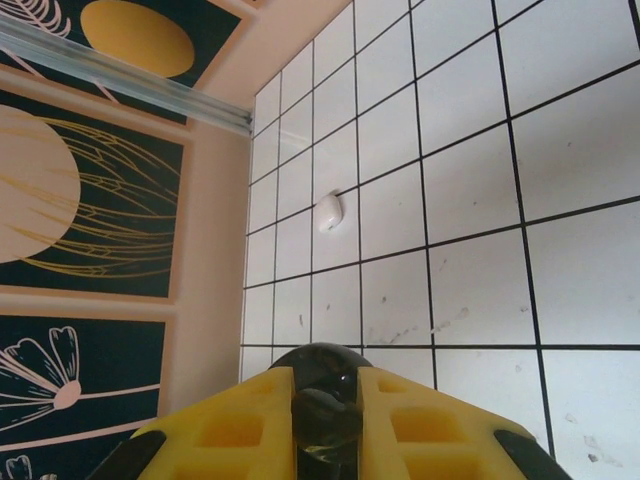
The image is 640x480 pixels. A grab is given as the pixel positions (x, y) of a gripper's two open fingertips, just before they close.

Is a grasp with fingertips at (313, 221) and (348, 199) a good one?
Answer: Yes

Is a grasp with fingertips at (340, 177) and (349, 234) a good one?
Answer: No

